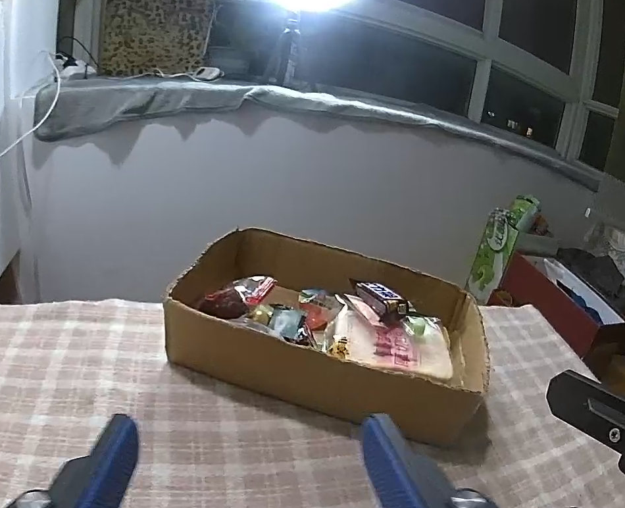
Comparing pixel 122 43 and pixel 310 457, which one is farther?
pixel 122 43

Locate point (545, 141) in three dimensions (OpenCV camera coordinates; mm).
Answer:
(1289, -656, 1912)

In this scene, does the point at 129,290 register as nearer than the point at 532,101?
Yes

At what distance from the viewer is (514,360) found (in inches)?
16.41

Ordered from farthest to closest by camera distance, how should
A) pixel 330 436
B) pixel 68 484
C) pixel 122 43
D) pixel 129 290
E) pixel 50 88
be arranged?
pixel 122 43 → pixel 129 290 → pixel 50 88 → pixel 330 436 → pixel 68 484

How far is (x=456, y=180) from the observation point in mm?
930

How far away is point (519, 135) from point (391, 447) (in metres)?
2.160

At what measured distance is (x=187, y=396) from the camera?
0.288 metres

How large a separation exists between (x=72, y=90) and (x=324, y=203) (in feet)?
1.826

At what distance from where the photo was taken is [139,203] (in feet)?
2.447

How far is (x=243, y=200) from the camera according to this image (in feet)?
2.646

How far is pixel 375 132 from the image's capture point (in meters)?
0.826

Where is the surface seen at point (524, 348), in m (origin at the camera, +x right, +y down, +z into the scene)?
(0.266, 0.105, 0.443)

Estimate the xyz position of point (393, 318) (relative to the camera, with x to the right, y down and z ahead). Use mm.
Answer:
(72, 55, 352)

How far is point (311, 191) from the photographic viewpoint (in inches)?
33.12

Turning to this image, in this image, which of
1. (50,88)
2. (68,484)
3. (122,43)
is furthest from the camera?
(122,43)

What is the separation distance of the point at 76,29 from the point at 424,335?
1.414 m

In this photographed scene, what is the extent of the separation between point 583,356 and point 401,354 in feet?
2.130

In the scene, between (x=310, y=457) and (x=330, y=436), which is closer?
(x=310, y=457)

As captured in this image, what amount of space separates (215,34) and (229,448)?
4.440ft

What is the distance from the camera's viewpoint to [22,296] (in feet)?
2.394

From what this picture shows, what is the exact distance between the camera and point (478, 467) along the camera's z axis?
27.2cm

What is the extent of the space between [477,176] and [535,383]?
667mm
